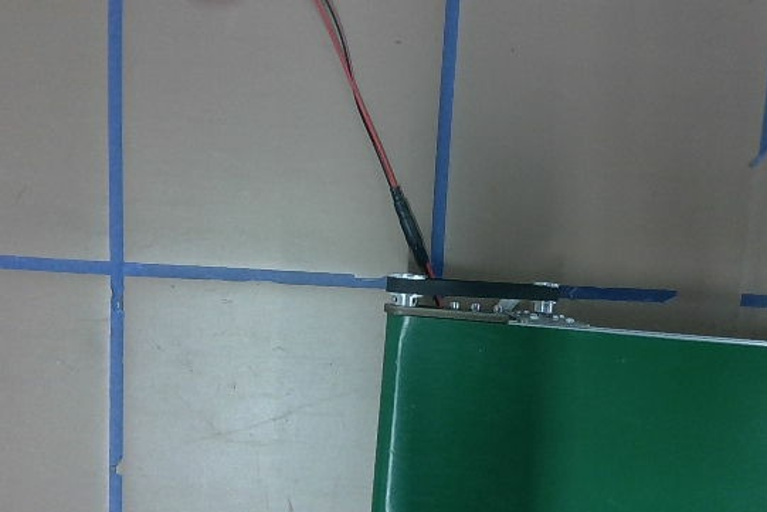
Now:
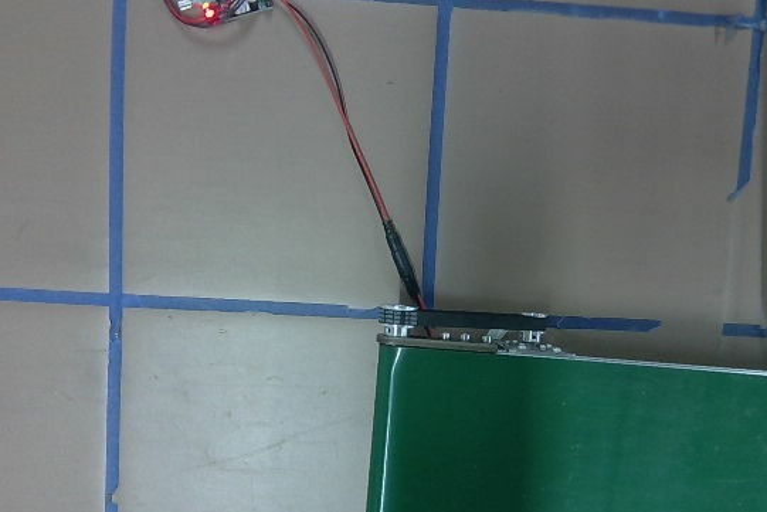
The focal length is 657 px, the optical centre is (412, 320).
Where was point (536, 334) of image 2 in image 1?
[548, 304]
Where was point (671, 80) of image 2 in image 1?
[692, 39]
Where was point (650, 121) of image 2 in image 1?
[669, 82]
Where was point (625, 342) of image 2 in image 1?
[640, 313]
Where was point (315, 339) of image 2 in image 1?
[321, 309]
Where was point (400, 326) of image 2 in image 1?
[408, 296]
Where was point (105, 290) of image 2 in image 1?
[106, 258]
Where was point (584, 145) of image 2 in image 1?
[600, 108]
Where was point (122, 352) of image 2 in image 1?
[124, 322]
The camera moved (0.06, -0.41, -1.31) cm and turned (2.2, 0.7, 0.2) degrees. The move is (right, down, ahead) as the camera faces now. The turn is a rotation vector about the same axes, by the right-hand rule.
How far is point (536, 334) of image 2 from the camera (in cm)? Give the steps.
Match in image 1: (548, 304)
Lens distortion: small
With the camera's turn undone = (548, 304) rotated by (-2.2, -0.7, -0.2) degrees = (540, 329)
Parallax in y = 329 − 334 = -5 px, too small to triangulate
Estimated depth ≈ 47.7 cm
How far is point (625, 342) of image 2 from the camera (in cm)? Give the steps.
Match in image 1: (640, 313)
Lens distortion: small
With the camera's turn undone = (640, 313) rotated by (-2.2, -0.7, -0.2) degrees = (631, 337)
Parallax in x = 631 − 625 = 6 px, too small to triangulate
Estimated depth ≈ 52.4 cm
